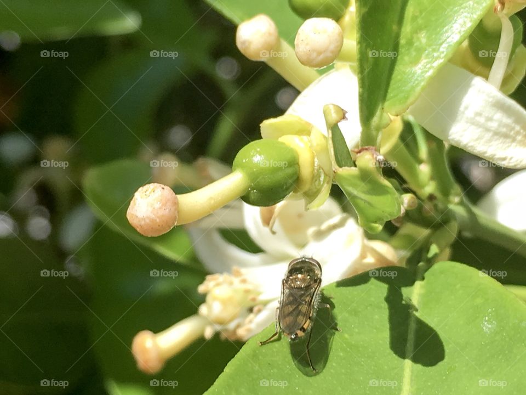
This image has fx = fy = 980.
**Question:** The green leaf near column 116, row 202 is how far from the camera?
**Answer:** around 101 millimetres

